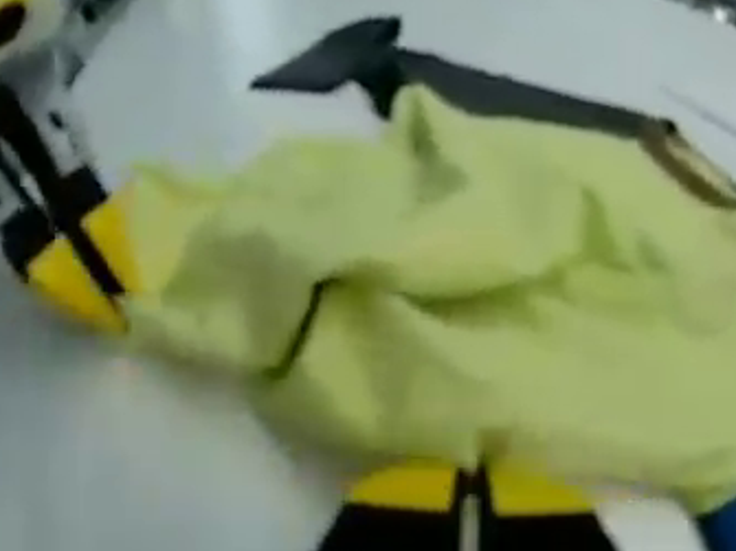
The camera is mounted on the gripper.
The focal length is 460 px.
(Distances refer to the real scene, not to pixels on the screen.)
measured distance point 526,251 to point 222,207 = 13.7 centimeters
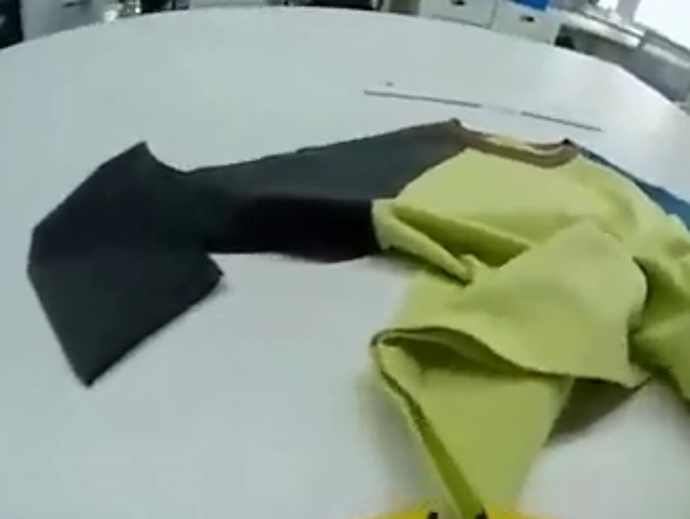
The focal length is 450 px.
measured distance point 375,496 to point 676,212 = 36.8 centimeters
